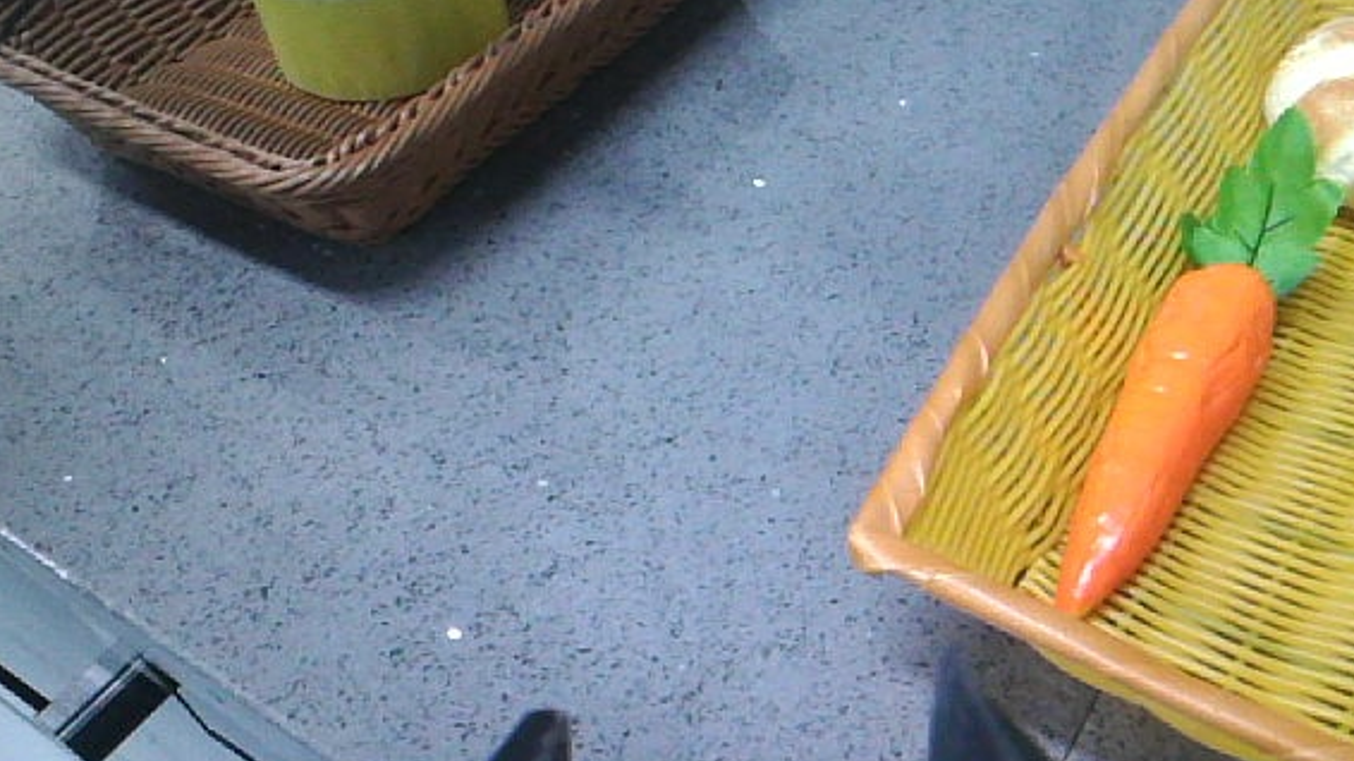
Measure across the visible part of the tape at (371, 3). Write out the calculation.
Actual span ≈ 10.7 cm
Edges: (257, 9), (505, 9)
Span in pixels = 505 - 257 = 248 px
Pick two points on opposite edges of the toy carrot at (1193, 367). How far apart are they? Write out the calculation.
Actual span ≈ 3.7 cm
Edges: (1141, 341), (1250, 395)
Span in pixels = √((1250 - 1141)² + (395 - 341)²) = 122 px
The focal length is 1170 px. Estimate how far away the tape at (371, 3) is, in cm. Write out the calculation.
Distance from the camera = focal length · actual span / span in pixels = 1170 · 10.7 / 248 = 50.5 cm
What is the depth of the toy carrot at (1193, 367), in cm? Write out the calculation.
Distance from the camera = focal length · actual span / span in pixels = 1170 · 3.7 / 122 = 35.5 cm
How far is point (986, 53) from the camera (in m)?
0.559
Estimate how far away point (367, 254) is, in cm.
48.9
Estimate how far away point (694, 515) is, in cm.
39.3
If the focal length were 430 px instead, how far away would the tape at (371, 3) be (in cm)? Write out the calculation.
Distance from the camera = focal length · actual span / span in pixels = 430 · 10.7 / 248 = 18.6 cm
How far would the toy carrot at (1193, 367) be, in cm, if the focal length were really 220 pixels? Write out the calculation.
Distance from the camera = focal length · actual span / span in pixels = 220 · 3.7 / 122 = 6.7 cm
